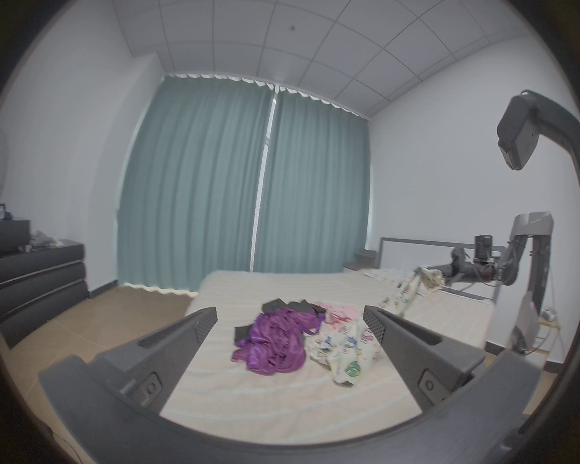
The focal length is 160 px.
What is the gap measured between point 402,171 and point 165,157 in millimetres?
2851

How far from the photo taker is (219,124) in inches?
60.84

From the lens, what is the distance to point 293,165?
182.8 centimetres

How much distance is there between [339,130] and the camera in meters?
2.019

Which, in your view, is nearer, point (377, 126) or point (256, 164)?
point (256, 164)

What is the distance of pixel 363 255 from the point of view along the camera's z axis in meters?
2.104

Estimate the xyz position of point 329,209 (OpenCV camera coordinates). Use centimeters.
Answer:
(53.0, -29.6, 199.7)

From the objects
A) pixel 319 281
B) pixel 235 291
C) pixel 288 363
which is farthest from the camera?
pixel 319 281

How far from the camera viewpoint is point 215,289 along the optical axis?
93.7 cm

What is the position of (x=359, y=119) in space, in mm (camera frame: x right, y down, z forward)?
(1191, -1886, 2142)

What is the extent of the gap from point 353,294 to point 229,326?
875 mm

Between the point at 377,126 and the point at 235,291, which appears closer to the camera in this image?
the point at 235,291

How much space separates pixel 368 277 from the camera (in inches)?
59.70

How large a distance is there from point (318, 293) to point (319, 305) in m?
0.290

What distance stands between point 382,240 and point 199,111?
286.2 cm

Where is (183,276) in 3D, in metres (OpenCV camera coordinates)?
(-1.176, 0.500, 1.508)

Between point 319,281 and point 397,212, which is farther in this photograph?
point 397,212

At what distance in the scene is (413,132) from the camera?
141.2 centimetres

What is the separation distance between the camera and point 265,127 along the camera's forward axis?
67.03 inches

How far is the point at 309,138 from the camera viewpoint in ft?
6.165

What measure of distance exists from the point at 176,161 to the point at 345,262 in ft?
8.223

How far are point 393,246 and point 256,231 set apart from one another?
1658 millimetres

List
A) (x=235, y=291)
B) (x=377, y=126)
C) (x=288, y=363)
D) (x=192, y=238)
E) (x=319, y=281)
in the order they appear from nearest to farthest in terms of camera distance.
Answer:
(x=288, y=363), (x=235, y=291), (x=319, y=281), (x=192, y=238), (x=377, y=126)
